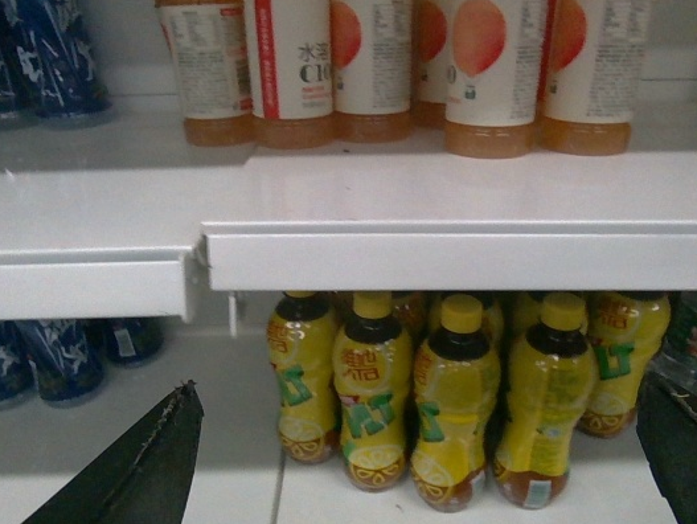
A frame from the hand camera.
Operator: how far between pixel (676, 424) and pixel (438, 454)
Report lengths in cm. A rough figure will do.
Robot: 37 centimeters.
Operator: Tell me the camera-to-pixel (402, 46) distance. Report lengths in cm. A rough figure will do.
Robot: 40 centimeters.
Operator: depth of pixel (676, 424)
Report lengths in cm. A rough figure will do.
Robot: 9 centimeters.
